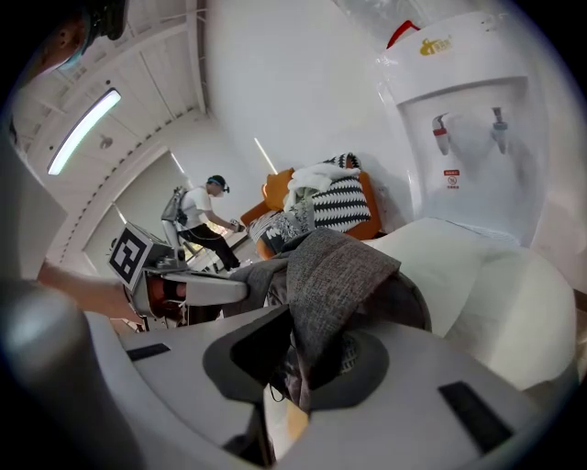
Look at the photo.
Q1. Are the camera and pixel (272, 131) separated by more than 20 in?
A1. yes

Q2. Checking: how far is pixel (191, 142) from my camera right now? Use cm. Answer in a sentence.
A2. The estimated depth of pixel (191, 142) from the camera is 193.8 cm.

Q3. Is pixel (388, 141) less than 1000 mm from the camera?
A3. yes

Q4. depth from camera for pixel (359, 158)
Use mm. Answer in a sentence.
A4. In camera coordinates, pixel (359, 158) has a depth of 625 mm.

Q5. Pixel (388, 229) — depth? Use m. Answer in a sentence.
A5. Pixel (388, 229) appears at a camera distance of 0.753 m.

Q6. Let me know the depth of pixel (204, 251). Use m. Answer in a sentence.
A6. The depth of pixel (204, 251) is 2.482 m.

